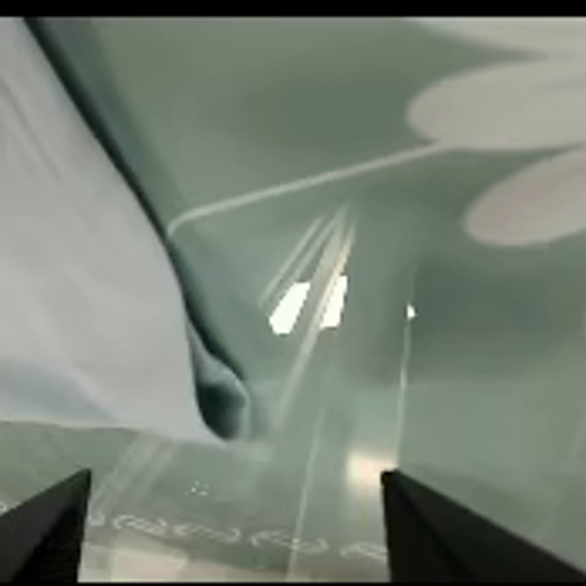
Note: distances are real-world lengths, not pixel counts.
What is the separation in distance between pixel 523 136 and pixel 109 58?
0.085m

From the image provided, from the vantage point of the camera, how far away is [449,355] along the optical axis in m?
0.181

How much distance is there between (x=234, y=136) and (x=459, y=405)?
3.34 inches

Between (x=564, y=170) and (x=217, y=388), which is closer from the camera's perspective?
(x=564, y=170)

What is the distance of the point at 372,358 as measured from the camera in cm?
19.2

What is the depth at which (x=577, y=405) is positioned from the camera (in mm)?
175

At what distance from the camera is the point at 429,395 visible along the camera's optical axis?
19.3 cm

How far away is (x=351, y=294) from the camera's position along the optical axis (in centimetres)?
18.0

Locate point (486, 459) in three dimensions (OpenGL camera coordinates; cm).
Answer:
(5.0, -4.3, -20.0)

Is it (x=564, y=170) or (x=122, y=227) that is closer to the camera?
(x=564, y=170)

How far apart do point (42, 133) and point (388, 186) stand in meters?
0.085

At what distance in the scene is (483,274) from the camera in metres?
0.161

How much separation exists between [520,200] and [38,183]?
116 millimetres

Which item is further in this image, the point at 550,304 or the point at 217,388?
the point at 217,388

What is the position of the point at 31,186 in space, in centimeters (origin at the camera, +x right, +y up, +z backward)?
(-6.6, 2.7, -19.4)

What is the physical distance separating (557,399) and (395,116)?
7.5 centimetres

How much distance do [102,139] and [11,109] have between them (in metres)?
0.022

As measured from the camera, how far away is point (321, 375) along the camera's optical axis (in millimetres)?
205

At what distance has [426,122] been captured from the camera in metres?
0.144

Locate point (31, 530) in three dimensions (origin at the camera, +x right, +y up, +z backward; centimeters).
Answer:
(-5.2, -4.7, -14.8)

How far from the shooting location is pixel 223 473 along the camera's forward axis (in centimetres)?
26.3
